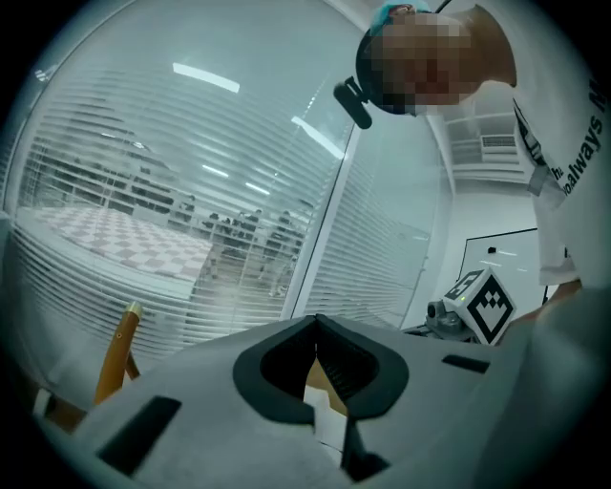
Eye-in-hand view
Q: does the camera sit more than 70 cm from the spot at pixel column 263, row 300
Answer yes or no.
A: no
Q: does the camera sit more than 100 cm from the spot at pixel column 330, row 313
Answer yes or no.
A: no
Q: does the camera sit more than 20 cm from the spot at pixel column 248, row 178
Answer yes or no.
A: yes
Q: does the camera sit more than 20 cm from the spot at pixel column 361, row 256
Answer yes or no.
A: yes
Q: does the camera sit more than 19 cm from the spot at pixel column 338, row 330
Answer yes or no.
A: no
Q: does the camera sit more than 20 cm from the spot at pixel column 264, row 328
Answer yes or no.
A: no
